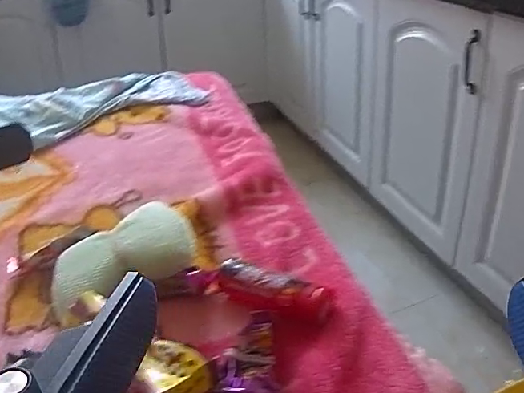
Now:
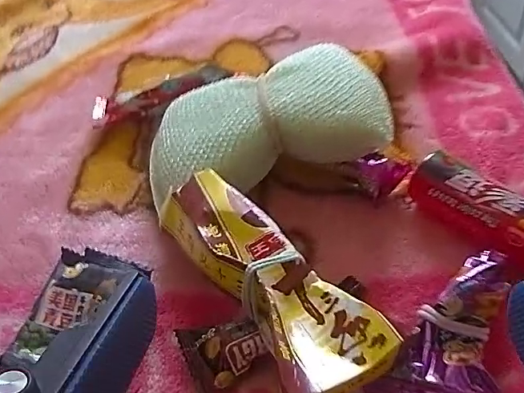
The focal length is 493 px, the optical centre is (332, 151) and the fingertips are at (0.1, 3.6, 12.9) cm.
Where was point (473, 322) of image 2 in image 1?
[260, 353]
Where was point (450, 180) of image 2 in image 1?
[237, 275]
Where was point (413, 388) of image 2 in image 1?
out of view
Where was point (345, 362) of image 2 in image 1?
[174, 377]
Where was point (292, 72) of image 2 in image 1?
[130, 224]
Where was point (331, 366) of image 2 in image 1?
[166, 381]
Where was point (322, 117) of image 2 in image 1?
[150, 250]
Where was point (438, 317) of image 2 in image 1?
[238, 354]
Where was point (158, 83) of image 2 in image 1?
[48, 244]
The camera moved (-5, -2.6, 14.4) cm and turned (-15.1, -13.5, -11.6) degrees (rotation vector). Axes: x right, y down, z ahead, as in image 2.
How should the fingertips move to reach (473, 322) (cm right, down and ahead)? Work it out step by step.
Same point in image 1: (260, 353)
Lens distortion: too large to triangulate
Estimated depth ≈ 19.0 cm
Right of the camera ≈ 5.9 cm
Down from the camera ≈ 7.1 cm
Offset = (right, down, depth) - fingertips = (5.9, 7.1, 19.0) - (0.1, 3.6, 12.9) = (5.8, 3.5, 6.1) cm
Between the fingers? no
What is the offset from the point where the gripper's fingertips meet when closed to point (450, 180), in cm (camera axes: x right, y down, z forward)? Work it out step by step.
Same point in image 1: (237, 275)
Lens distortion: too large to triangulate
Estimated depth ≈ 24.2 cm
Right of the camera = (x - centre x) · depth / focal length = (450 - 332) · 24.2 / 493 = 5.8 cm
Down from the camera = (y - centre y) · depth / focal length = (180 - 151) · 24.2 / 493 = 1.4 cm
Offset = (right, down, depth) - fingertips = (5.8, 1.4, 24.2) - (0.1, 3.6, 12.9) = (5.7, -2.2, 11.3) cm
Between the fingers? no
